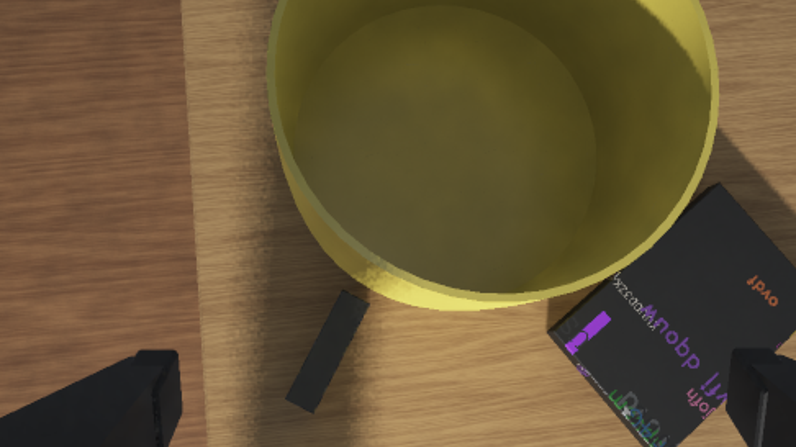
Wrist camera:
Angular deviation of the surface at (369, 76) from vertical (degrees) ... 90
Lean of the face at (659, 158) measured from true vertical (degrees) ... 1
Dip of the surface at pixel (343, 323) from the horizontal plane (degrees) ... 0
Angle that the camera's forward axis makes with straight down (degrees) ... 9
